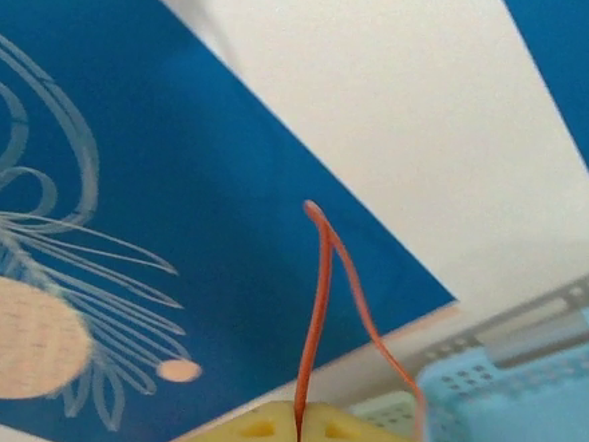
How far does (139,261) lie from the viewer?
0.359 metres

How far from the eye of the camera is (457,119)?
0.993 feet

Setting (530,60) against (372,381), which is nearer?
(530,60)

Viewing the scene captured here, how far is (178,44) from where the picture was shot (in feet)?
0.852

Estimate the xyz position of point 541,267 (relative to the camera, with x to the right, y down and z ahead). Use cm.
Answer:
(18.9, 3.5, 39.9)

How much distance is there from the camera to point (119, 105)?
279mm

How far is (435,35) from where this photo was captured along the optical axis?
0.268m

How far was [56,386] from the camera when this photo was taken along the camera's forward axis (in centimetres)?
45.6

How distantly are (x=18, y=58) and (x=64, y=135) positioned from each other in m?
0.046

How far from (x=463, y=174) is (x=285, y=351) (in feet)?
0.706

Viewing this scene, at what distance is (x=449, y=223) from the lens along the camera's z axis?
14.11 inches

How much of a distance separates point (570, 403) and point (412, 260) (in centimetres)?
19.8

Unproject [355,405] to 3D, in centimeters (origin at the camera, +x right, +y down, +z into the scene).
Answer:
(5.6, 17.0, 47.9)

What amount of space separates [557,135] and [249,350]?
0.282m

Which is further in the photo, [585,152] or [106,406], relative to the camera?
[106,406]

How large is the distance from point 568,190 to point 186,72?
0.835 ft

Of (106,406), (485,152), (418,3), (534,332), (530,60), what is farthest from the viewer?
(106,406)

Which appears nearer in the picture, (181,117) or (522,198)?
(181,117)

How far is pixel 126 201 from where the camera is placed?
32.2cm

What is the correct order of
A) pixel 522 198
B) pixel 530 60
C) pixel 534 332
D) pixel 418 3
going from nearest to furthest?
1. pixel 418 3
2. pixel 530 60
3. pixel 522 198
4. pixel 534 332

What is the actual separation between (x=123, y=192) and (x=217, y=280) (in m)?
0.098

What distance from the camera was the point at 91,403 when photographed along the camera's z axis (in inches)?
18.89

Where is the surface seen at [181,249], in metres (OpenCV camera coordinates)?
(-0.076, 0.020, 0.354)
